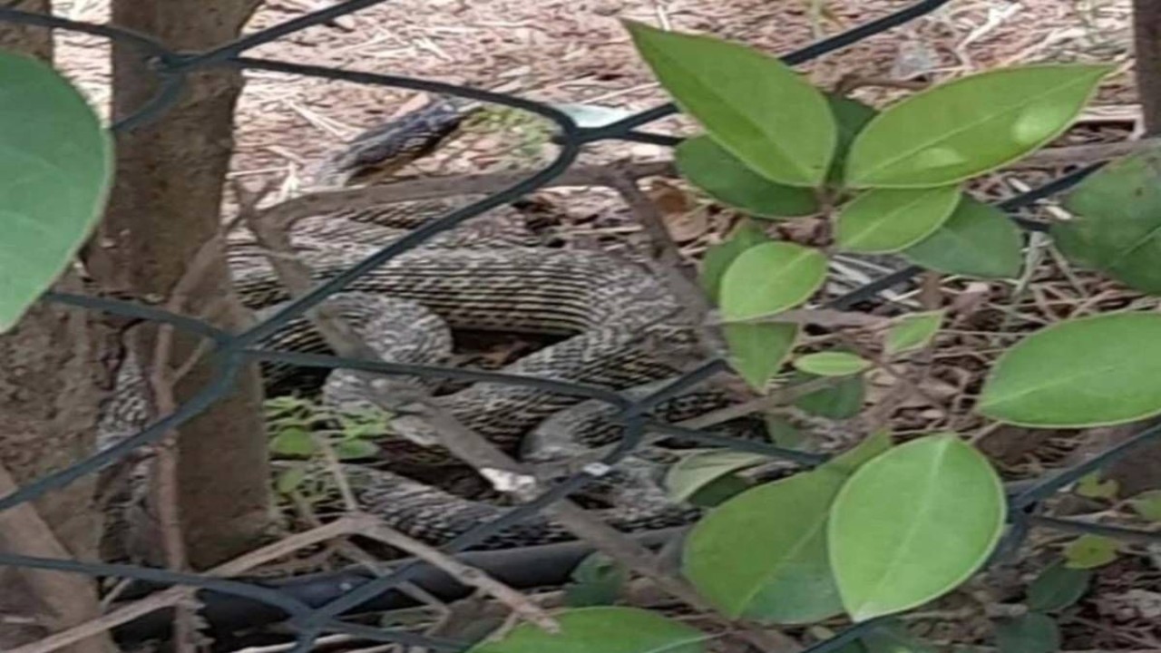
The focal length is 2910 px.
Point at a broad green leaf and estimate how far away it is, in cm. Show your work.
Location: (969, 124)
Edges: (848, 169), (1112, 69)
Apparent size = √((1112 - 848)² + (169 - 69)²) = 282 px
Physical size ≈ 7.8 cm
Depth = focal length · physical size / apparent size = 2910 · 7.8 / 282 = 80.5 cm
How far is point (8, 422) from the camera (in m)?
0.984
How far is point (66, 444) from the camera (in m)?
1.003
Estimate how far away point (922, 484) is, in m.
0.806
